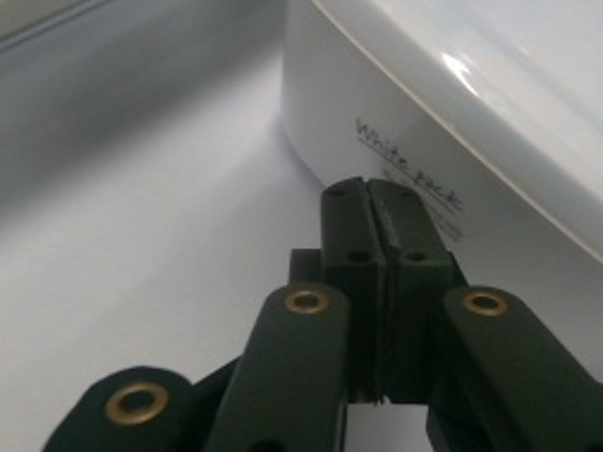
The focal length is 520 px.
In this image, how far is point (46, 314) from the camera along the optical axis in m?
0.115

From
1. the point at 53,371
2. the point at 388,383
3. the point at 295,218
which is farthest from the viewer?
the point at 295,218

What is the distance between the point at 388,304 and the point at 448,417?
0.019 metres

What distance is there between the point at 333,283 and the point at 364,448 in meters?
0.049

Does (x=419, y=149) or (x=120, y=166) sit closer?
(x=419, y=149)

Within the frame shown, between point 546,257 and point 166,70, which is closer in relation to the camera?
point 546,257

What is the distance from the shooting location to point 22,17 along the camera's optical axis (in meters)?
0.137

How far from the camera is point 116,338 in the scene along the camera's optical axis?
11.4 cm

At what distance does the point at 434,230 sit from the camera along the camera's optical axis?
88mm

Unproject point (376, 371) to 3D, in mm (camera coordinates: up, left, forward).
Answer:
(-24, -12, 82)

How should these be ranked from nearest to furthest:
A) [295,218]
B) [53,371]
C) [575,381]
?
[575,381], [53,371], [295,218]

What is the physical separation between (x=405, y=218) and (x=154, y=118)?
0.080 metres

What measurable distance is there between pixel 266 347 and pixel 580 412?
1.45 inches

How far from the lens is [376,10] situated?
7.9 cm

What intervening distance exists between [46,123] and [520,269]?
0.119 meters

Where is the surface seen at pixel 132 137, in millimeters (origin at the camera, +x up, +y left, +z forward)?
(23, 44, 137)

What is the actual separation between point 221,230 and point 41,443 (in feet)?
0.191

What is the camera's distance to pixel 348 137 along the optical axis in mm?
104

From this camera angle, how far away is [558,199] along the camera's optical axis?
0.247ft

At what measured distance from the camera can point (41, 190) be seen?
0.128 m

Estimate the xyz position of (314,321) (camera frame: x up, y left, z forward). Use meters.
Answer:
(-0.013, -0.002, 0.070)

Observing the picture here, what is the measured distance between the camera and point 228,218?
130mm

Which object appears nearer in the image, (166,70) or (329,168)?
(329,168)
